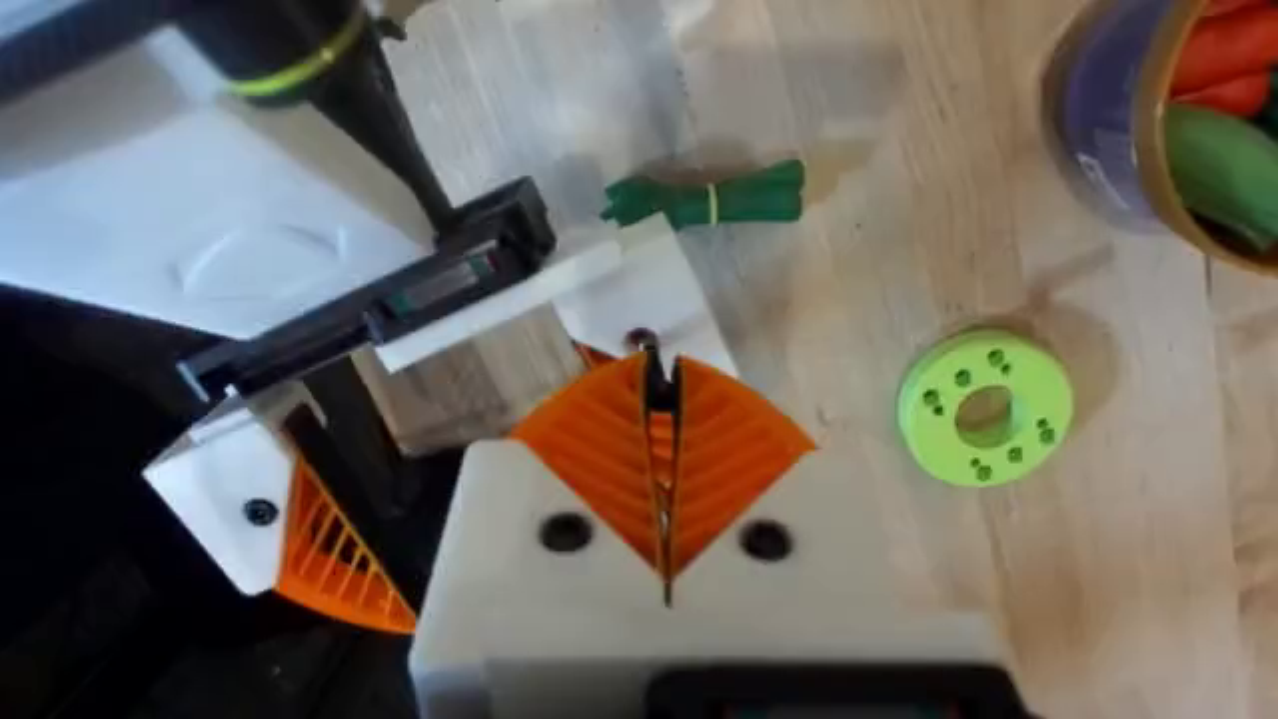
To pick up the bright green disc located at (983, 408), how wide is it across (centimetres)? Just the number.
8.7
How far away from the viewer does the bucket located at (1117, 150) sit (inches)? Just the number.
11.4
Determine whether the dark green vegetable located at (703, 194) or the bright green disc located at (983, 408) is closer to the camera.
dark green vegetable
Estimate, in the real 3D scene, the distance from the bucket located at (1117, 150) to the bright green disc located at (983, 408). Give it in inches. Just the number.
6.4
